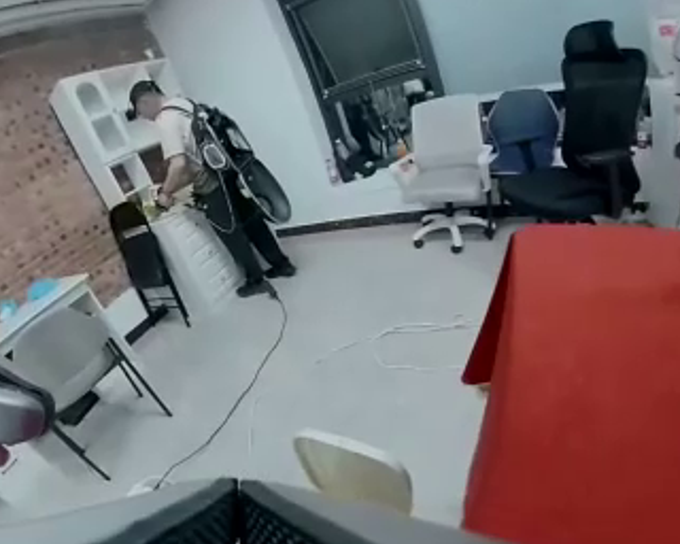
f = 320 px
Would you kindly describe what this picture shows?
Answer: A person wearing a cap and a backpack-like pack stands at a white drawer unit in a room with several chairs, a brick-patterned wall and a large red cloth on the right.
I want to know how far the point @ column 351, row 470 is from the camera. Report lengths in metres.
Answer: around 0.41 m
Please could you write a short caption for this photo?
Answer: Person working in an office-like room
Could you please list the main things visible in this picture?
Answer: Person, chairs, tables, shelves, drawers, red cloth, cables
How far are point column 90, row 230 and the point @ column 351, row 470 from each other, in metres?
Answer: around 2.35 m
